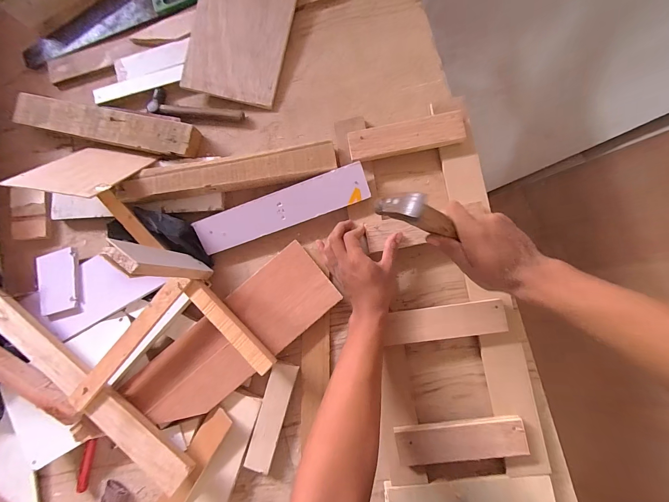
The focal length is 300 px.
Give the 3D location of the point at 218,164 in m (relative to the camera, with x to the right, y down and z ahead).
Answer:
(-0.197, -0.147, 0.509)

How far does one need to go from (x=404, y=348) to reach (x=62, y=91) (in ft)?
2.832

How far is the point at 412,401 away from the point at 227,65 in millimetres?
674

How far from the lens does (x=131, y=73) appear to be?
59.0 cm

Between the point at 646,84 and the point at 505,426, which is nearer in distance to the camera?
the point at 505,426

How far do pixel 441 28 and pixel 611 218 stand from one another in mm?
849

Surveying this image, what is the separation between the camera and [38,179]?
0.468 meters

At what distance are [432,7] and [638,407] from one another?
4.897 feet

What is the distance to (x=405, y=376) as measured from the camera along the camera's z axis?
0.492 metres

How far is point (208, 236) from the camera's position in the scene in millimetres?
528

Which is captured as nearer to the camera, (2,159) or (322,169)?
(322,169)

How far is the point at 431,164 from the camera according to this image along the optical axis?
20.53 inches

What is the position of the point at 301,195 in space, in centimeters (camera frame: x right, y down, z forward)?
(-5.5, -9.3, 50.5)

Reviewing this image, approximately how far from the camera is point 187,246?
0.508m

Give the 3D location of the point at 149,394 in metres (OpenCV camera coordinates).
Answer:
(-0.314, 0.243, 0.509)

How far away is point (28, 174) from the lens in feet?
1.577

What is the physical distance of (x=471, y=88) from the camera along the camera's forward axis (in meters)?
1.024

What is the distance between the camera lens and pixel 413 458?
0.452 meters

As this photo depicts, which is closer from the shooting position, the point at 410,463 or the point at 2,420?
the point at 410,463

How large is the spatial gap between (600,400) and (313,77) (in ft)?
4.307

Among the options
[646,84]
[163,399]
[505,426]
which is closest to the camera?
[505,426]

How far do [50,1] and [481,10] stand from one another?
117.2cm

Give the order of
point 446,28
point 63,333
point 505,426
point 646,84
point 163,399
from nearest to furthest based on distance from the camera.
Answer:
point 505,426, point 163,399, point 63,333, point 646,84, point 446,28
